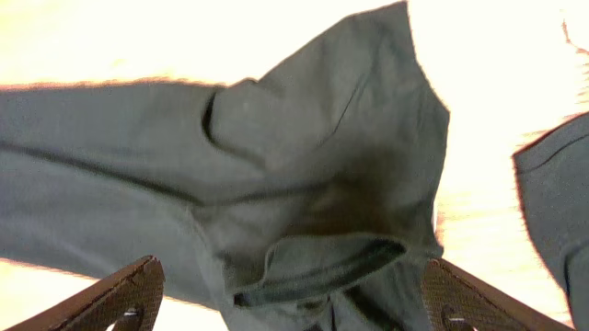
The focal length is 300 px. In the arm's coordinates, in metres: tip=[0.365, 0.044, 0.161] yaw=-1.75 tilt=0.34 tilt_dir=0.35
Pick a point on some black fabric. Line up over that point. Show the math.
Black fabric: at (260, 180)
Spot straight below the gripper: (326, 178)
Gap right in the image ≈ -0.060 m
Gap up in the image ≈ -0.006 m
Image right, in the arm's axes = (cos(yaw), sin(yaw)) = (cos(-1.75), sin(-1.75)) = (-0.178, -0.984)
Image up, in the arm's axes = (-sin(yaw), cos(yaw)) = (0.984, -0.178)
Move = gap right · image right + gap up · image up = -0.060 · (-0.178, -0.984) + (-0.006) · (0.984, -0.178) = (0.005, 0.060) m
New position = tip + move = (0.365, 0.044) + (0.005, 0.060) = (0.370, 0.104) m
Length of the move = √(0.005² + 0.060²) = 0.060 m
Lined up before the move (within 0.02 m)? 0.060 ≥ 0.02, so no
